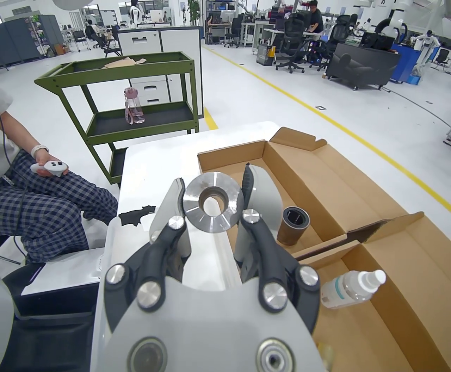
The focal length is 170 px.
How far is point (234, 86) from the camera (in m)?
2.85
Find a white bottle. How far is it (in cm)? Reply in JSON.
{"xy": [354, 287], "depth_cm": 20.0}
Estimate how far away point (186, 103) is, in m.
1.27
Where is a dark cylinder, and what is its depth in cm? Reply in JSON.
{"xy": [295, 218], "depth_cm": 33.6}
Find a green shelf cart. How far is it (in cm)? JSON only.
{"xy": [108, 127], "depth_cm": 107.4}
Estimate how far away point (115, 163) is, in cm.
127.3
